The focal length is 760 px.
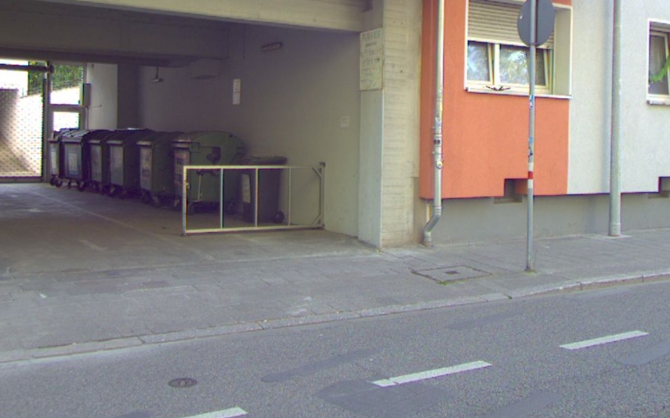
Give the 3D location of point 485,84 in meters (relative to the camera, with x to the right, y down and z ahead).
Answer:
(2.11, -1.69, 10.65)

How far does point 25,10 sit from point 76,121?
924cm

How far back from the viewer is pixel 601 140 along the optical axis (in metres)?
12.3

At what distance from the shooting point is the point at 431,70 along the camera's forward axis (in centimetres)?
1011

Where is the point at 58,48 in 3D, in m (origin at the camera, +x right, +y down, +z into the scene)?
(-5.63, -3.13, 14.95)

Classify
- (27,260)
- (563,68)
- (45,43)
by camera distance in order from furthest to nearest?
1. (45,43)
2. (563,68)
3. (27,260)

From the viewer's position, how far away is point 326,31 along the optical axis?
11250mm

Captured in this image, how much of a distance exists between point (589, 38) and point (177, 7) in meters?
6.65

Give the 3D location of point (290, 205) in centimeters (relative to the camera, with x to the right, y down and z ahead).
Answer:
(-74, -6, 1240)

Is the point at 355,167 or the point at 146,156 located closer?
the point at 355,167

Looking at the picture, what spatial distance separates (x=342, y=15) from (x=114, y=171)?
25.6 ft

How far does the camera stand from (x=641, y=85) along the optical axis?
41.7 ft

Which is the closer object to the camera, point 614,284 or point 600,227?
point 614,284

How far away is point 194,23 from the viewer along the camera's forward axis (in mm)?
13897

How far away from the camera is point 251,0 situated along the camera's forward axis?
945cm

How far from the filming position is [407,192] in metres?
10.4

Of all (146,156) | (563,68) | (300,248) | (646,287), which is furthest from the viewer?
(146,156)

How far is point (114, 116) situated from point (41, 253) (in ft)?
36.3

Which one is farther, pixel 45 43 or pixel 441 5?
pixel 45 43

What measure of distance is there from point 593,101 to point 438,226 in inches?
137

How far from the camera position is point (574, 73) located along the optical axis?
11.8m

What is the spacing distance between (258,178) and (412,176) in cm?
295

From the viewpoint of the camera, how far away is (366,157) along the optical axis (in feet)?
33.5
